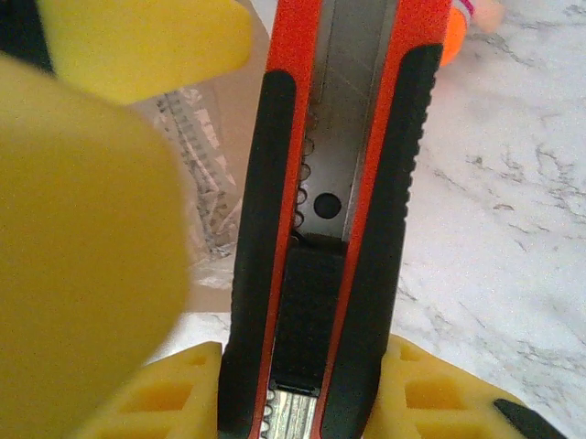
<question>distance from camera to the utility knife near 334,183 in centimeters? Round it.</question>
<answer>About 7 cm</answer>
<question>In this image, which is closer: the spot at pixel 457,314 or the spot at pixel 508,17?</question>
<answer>The spot at pixel 457,314</answer>
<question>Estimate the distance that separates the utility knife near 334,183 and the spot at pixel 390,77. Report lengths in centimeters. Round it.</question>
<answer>About 2 cm</answer>
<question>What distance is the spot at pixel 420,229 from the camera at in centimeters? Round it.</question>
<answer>About 31 cm</answer>
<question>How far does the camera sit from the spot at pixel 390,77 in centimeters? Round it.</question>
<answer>About 6 cm</answer>
